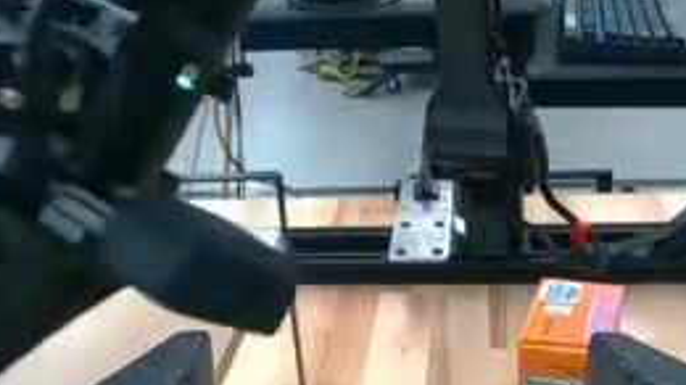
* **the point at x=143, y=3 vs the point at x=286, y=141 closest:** point at x=143, y=3
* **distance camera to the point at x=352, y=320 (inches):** 26.2
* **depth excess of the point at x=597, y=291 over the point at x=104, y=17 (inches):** 6.8
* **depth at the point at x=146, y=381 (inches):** 3.5
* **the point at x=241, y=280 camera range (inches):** 10.1
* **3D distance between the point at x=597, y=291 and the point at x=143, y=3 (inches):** 11.1
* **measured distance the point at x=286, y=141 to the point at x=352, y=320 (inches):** 116.2
